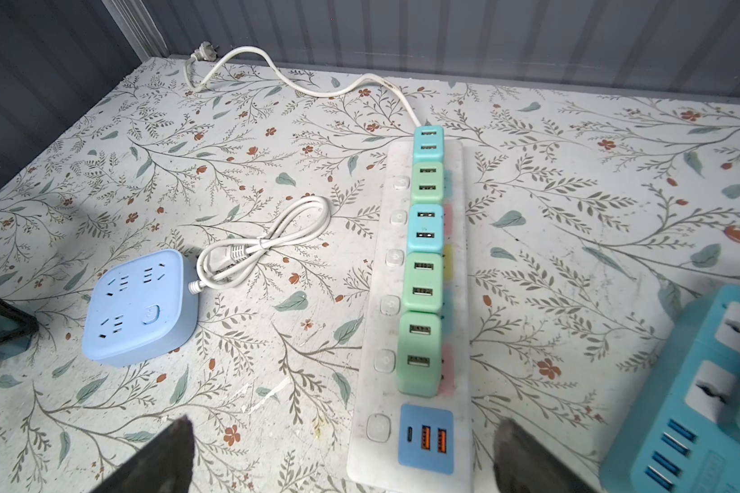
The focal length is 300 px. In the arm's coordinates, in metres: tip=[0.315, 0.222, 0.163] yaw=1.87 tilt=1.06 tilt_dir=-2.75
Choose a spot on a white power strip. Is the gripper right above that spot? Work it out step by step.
White power strip: at (369, 369)
Spot straight below the gripper: (371, 457)
Gap right in the picture: about 0.001 m
Gap up in the picture: about 0.052 m
Picture right, in the arm's axes = (cos(yaw), sin(yaw)) = (cos(1.87), sin(1.87)) = (-0.295, 0.956)
Picture up, in the arm's axes = (-sin(yaw), cos(yaw)) = (-0.956, -0.295)
Move = gap right * picture right + gap up * picture up = 0.001 * (-0.295, 0.956) + 0.052 * (-0.956, -0.295) = (-0.050, -0.014) m
Goal = tip + move = (0.315, 0.222) + (-0.050, -0.014) = (0.265, 0.208) m
Distance to move = sqrt((-0.050)^2 + (-0.014)^2) = 0.052 m
Lined up (within 0.02 m)? 0.052 >= 0.02, so no
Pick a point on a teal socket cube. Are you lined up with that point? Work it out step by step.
Teal socket cube: at (698, 420)
Spot straight below the gripper: (371, 457)
Gap right in the picture: about 0.193 m
Gap up in the picture: about 0.014 m
Picture right, in the arm's axes = (cos(yaw), sin(yaw)) = (cos(1.87), sin(1.87)) = (-0.295, 0.956)
Picture up, in the arm's axes = (-sin(yaw), cos(yaw)) = (-0.956, -0.295)
Move = gap right * picture right + gap up * picture up = 0.193 * (-0.295, 0.956) + 0.014 * (-0.956, -0.295) = (-0.070, 0.180) m
Goal = tip + move = (0.315, 0.222) + (-0.070, 0.180) = (0.245, 0.402) m
Distance to move = sqrt((-0.070)^2 + 0.180^2) = 0.193 m
Lined up (within 0.02 m)? 0.193 >= 0.02, so no
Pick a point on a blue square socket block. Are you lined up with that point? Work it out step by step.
Blue square socket block: at (141, 308)
Spot straight below the gripper: (371, 457)
Gap right in the picture: about -0.211 m
Gap up in the picture: about 0.117 m
Picture right, in the arm's axes = (cos(yaw), sin(yaw)) = (cos(1.87), sin(1.87)) = (-0.295, 0.956)
Picture up, in the arm's axes = (-sin(yaw), cos(yaw)) = (-0.956, -0.295)
Move = gap right * picture right + gap up * picture up = -0.211 * (-0.295, 0.956) + 0.117 * (-0.956, -0.295) = (-0.050, -0.236) m
Goal = tip + move = (0.315, 0.222) + (-0.050, -0.236) = (0.265, -0.014) m
Distance to move = sqrt((-0.050)^2 + (-0.236)^2) = 0.241 m
Lined up (within 0.02 m)? 0.241 >= 0.02, so no
